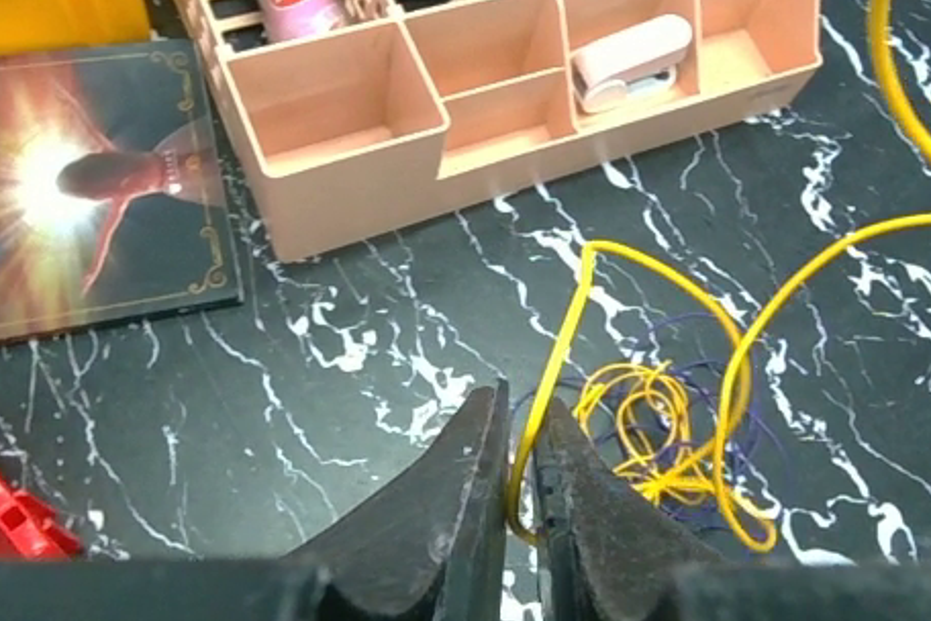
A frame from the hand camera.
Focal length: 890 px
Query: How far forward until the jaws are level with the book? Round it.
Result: roughly 9 inches
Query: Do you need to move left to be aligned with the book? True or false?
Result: true
